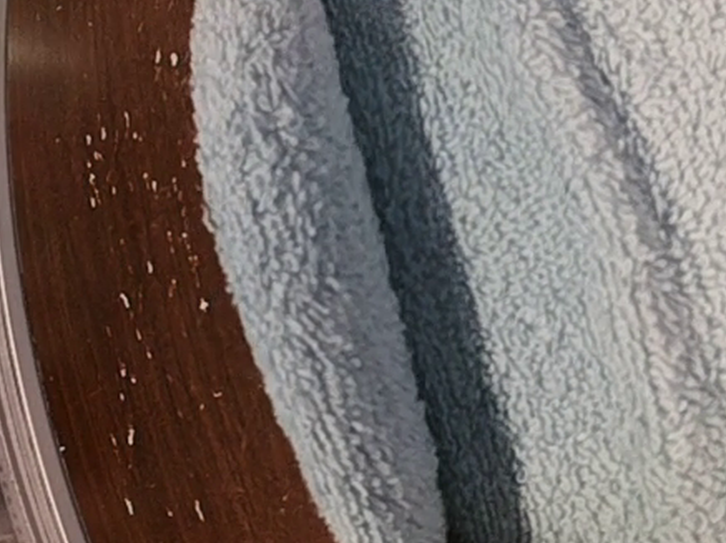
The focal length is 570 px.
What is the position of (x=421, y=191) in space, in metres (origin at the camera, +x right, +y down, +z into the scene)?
(0.008, -0.011, 0.079)

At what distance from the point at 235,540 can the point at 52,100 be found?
0.190 meters

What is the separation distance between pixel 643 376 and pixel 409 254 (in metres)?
0.037

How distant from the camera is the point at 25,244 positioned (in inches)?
9.45

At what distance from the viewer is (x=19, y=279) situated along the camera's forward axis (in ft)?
0.822

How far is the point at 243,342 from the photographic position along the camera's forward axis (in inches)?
5.09

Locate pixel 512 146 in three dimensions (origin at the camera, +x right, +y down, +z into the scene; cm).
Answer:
(1.9, -1.6, 6.9)

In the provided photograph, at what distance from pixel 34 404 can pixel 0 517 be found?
0.657 feet

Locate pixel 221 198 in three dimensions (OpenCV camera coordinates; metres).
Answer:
(-0.020, -0.010, 0.078)

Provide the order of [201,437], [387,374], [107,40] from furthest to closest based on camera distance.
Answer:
[107,40] > [201,437] > [387,374]

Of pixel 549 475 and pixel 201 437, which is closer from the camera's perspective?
pixel 549 475

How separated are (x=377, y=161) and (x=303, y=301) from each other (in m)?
0.025

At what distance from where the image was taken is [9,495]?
316mm

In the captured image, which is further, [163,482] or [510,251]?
[163,482]

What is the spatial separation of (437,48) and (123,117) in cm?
12.5

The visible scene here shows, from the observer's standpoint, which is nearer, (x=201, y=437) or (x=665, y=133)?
(x=665, y=133)

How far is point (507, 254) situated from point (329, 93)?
0.035 m

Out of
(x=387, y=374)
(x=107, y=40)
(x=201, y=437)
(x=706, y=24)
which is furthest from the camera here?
(x=107, y=40)

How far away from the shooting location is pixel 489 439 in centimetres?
7.4

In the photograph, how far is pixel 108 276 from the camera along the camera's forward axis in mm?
176

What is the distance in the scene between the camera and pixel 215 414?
140mm

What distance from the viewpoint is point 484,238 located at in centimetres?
7.3

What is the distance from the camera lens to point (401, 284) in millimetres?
82
